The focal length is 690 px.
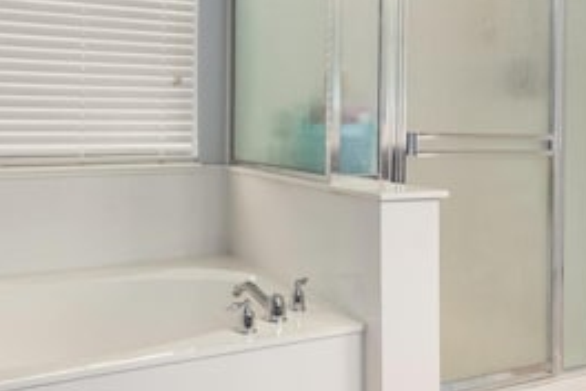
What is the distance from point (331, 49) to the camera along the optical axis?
2.10 meters

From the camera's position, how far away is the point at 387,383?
193cm

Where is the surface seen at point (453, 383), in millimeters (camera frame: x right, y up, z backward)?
(548, -621, -2435)

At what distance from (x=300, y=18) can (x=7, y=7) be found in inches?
41.2

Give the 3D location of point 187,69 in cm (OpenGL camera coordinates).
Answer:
(-42, 51, -276)

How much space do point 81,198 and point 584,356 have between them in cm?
197

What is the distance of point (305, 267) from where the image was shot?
229cm

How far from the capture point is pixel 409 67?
2.24 metres

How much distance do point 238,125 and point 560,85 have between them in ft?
4.08

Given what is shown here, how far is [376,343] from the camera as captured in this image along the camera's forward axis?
193 centimetres

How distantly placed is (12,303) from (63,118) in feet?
2.17

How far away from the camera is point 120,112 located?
105 inches

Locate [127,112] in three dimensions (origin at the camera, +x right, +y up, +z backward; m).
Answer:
(-0.63, 0.33, -2.67)

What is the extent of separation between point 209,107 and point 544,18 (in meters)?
1.35

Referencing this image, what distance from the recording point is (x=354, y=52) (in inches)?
84.3

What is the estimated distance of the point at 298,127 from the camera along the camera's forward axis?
2338mm

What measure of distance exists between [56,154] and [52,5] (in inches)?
21.4

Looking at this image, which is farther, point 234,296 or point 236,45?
point 236,45

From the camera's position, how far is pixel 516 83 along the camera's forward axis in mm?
2434

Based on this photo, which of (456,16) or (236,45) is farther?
(236,45)

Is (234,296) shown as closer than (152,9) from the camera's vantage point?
Yes
